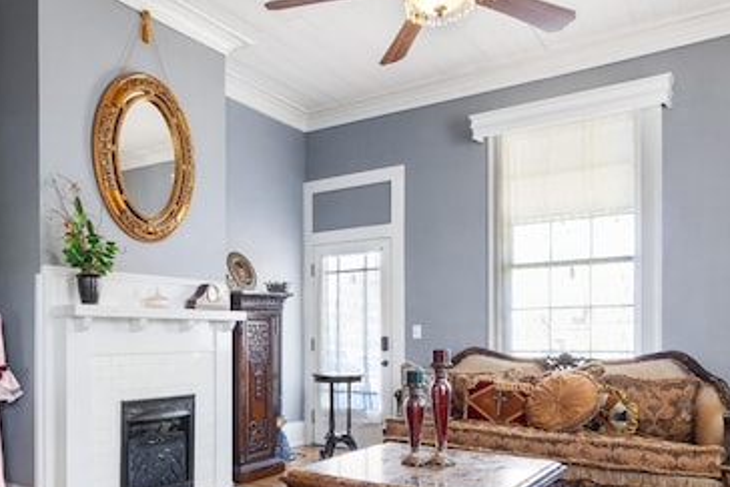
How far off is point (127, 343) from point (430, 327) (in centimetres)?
277

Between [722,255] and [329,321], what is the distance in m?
3.21

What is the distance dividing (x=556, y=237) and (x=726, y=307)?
4.01ft

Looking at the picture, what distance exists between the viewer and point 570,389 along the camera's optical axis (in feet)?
13.7

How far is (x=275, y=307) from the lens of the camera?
5182 mm

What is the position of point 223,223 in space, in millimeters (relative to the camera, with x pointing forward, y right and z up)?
(4672, -1060, 144)

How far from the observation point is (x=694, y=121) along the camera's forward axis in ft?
15.8

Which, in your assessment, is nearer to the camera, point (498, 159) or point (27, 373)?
point (27, 373)

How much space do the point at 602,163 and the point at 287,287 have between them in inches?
110

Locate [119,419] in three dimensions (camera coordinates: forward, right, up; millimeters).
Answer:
(3564, -1458, -1046)

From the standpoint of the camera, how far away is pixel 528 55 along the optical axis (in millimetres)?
5317

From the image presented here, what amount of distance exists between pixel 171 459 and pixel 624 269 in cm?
351

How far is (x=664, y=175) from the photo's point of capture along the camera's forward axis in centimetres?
486

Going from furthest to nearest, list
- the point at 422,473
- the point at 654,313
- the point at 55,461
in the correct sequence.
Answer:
1. the point at 654,313
2. the point at 55,461
3. the point at 422,473

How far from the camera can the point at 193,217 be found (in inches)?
173

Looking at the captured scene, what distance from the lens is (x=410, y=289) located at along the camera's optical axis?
18.9ft

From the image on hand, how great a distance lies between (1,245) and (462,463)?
2.83 metres

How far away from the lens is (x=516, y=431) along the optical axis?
4.08 m

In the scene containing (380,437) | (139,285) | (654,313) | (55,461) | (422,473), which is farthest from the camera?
(380,437)

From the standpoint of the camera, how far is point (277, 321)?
5.22m

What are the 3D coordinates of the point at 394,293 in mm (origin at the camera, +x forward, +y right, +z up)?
(5811, 241, -464)

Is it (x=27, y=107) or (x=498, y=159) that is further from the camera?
(x=498, y=159)

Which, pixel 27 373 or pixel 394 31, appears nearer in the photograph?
pixel 27 373
